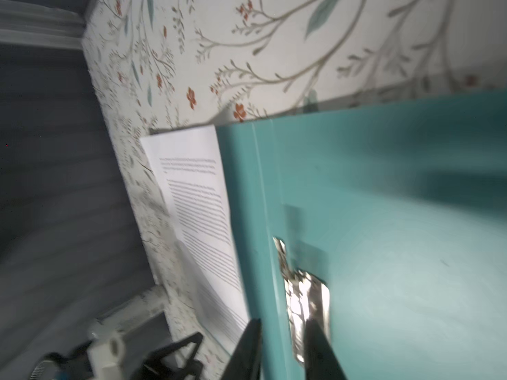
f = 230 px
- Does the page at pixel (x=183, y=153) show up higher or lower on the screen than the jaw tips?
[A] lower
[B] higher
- [B] higher
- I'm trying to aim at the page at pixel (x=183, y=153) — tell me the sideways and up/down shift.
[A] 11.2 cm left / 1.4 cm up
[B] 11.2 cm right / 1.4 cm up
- [A] 11.2 cm left / 1.4 cm up
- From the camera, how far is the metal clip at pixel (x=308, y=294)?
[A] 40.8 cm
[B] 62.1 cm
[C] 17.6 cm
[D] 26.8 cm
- [C] 17.6 cm
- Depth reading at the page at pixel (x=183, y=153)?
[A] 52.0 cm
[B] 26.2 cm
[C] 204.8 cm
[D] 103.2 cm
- [B] 26.2 cm
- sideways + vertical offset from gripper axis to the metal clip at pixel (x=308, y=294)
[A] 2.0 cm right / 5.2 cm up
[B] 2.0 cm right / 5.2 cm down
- [B] 2.0 cm right / 5.2 cm down
